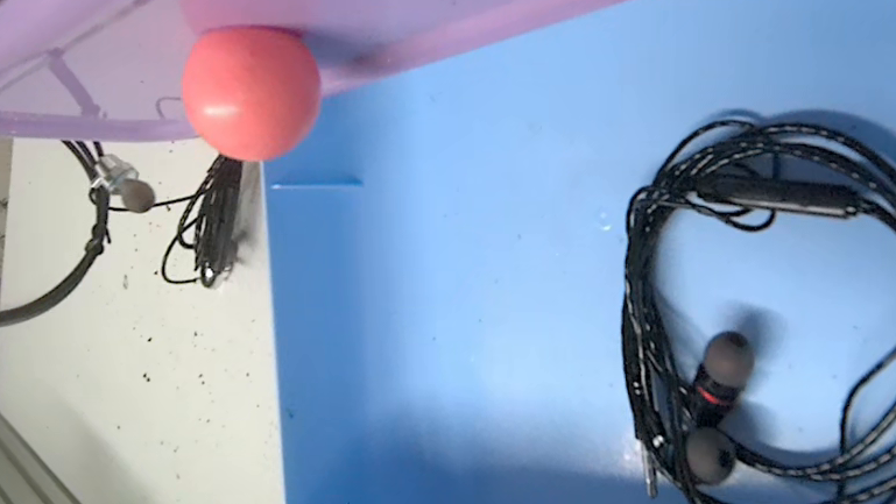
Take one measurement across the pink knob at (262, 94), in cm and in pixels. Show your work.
Actual span ~ 2.3 cm
Endpoints: (183, 94), (319, 94)
Span in the image = 319 - 183 = 136 px
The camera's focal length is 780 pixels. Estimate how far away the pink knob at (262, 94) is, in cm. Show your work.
Depth = focal length * actual span / span in the image = 780 * 2.3 / 136 = 13.2 cm
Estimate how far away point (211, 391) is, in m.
0.369
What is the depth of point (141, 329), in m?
0.417
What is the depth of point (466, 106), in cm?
25.3
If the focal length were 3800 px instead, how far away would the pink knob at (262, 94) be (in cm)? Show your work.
Depth = focal length * actual span / span in the image = 3800 * 2.3 / 136 = 64.3 cm
